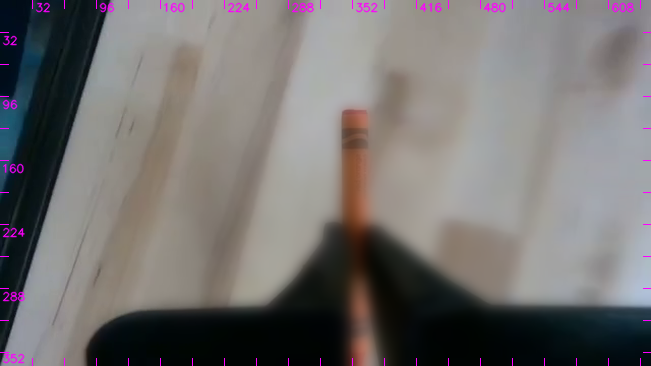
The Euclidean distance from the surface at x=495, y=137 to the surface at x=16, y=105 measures 23cm.
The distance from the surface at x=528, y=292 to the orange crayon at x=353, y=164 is 12cm.
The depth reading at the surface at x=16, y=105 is 16cm.
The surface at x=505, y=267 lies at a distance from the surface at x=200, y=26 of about 19cm.
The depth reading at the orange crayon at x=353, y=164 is 10cm.
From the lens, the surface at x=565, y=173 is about 16cm away.
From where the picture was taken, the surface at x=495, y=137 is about 16cm away.
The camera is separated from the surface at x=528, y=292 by 16cm.
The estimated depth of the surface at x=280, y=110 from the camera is 16cm.
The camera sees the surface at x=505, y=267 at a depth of 16cm.
